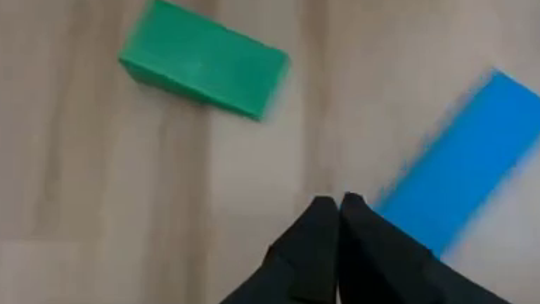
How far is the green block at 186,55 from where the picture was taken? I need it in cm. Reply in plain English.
In camera coordinates, the green block at 186,55 has a depth of 17.5 cm.
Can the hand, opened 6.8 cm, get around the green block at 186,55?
Yes.
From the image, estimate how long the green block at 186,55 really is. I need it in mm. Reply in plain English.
Measured end to end, the green block at 186,55 is approximately 59 mm.
